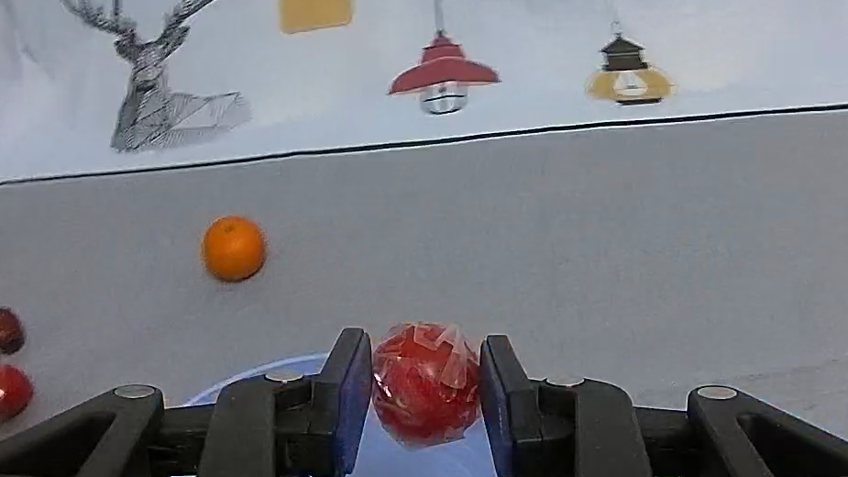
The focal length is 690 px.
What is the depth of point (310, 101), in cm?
52.2
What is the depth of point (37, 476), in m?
0.07
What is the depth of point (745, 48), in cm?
48.7
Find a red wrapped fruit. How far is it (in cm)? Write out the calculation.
Pixel: (426, 383)
Edge pixels: (426, 324), (426, 446)
Span in pixels = 446 - 324 = 122 px
True span: about 2.7 cm
Distance from the camera = focal length * true span / span in pixels = 690 * 2.7 / 122 = 15.3 cm
